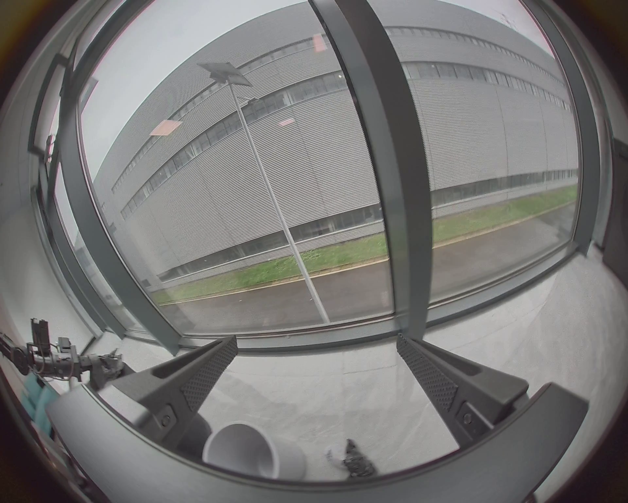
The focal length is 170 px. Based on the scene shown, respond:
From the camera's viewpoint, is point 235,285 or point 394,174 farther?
point 235,285

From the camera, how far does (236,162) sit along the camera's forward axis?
44.2 centimetres

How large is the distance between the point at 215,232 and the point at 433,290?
0.89 meters

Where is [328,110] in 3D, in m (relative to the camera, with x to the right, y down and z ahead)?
(0.041, -0.370, 0.364)

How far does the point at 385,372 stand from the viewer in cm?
53.2

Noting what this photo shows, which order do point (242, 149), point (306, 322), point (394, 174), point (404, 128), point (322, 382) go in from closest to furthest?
point (404, 128)
point (394, 174)
point (242, 149)
point (322, 382)
point (306, 322)

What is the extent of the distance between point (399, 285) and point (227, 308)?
753 mm

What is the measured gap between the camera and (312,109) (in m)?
0.37

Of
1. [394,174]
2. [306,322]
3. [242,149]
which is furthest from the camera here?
[306,322]

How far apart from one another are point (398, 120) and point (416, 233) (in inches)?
9.18

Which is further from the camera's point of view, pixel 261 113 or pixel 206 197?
pixel 206 197

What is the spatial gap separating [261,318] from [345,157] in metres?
0.74

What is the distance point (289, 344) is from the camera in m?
0.74

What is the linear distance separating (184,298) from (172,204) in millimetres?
516

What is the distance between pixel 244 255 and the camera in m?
0.59

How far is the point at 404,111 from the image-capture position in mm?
228

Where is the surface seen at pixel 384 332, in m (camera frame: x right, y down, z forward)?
(0.294, 0.323, 0.634)

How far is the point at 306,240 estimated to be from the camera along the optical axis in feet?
1.78

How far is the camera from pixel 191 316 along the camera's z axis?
0.85 metres

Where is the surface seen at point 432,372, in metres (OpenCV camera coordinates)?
(0.052, 0.052, 0.055)

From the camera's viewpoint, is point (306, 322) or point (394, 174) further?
point (306, 322)

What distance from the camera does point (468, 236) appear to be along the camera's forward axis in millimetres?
489

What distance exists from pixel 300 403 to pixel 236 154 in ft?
2.90
